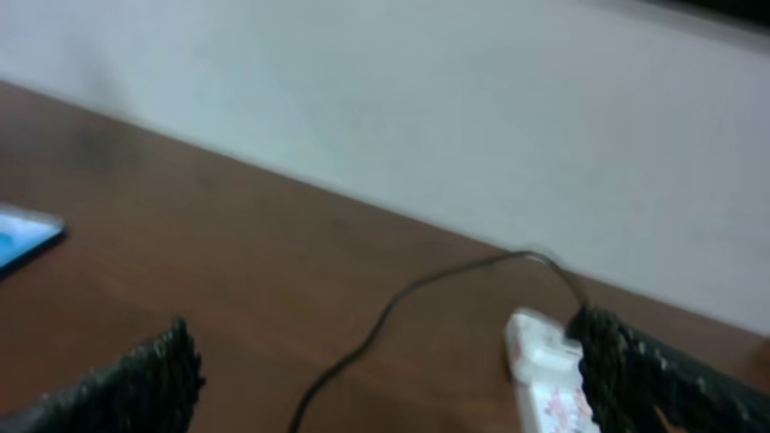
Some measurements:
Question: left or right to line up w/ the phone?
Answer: left

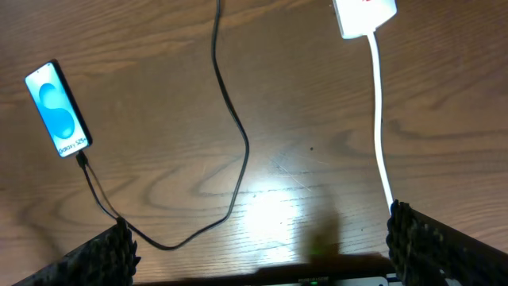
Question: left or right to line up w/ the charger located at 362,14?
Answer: right

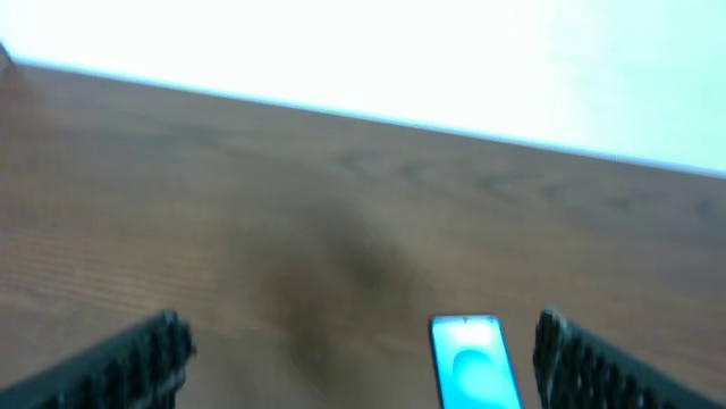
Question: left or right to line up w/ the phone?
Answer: right

